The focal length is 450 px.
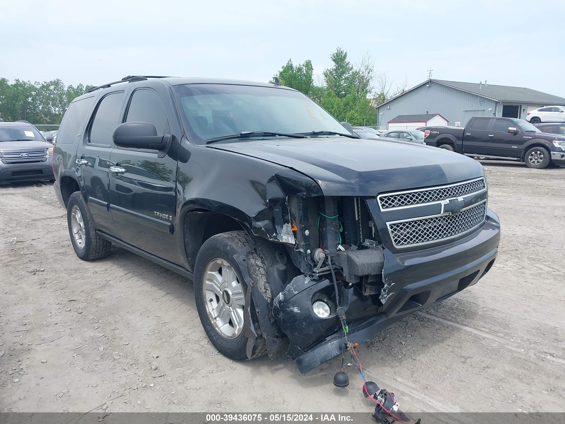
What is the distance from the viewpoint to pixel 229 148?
3182mm

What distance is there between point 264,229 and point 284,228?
0.12m

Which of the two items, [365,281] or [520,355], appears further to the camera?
[520,355]

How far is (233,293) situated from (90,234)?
117 inches

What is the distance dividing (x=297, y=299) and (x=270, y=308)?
0.21 metres

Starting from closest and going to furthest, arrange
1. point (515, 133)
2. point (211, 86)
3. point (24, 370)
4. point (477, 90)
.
point (24, 370) → point (211, 86) → point (515, 133) → point (477, 90)

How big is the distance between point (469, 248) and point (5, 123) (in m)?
15.2

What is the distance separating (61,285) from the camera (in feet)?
15.5

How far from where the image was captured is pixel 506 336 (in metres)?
3.40

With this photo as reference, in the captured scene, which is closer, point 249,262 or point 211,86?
point 249,262

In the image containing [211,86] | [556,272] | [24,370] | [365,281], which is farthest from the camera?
[556,272]

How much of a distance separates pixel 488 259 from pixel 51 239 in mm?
6052

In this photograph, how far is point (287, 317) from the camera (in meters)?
2.60

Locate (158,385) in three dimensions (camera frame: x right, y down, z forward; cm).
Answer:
(-79, 111, 289)

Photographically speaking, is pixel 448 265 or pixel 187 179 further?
pixel 187 179

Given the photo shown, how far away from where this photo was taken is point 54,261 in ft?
18.4

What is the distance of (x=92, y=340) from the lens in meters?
3.52

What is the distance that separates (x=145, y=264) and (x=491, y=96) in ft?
143

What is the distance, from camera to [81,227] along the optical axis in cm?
552

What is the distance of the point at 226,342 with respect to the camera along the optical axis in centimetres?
309

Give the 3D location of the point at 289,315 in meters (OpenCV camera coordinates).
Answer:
(0.04, 0.59, 2.60)

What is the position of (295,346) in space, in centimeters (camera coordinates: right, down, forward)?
(8, 79, 265)

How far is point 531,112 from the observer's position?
116ft
